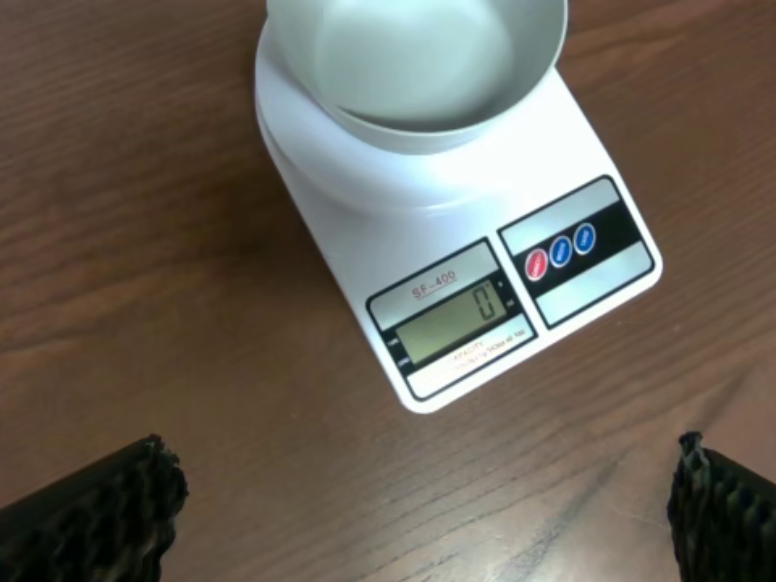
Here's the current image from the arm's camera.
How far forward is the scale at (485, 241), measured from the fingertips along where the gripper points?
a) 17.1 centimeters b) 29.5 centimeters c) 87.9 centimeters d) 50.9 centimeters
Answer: a)
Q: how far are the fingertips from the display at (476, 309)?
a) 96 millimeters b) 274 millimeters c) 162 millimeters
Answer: c)
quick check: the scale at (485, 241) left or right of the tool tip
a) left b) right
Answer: b)
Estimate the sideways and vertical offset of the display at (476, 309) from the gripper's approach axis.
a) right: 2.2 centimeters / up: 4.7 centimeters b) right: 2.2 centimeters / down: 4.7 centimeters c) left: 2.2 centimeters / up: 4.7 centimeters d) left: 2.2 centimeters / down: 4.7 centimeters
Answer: b)
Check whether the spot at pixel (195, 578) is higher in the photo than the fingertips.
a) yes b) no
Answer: b)
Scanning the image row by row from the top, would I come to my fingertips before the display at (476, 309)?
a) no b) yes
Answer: a)
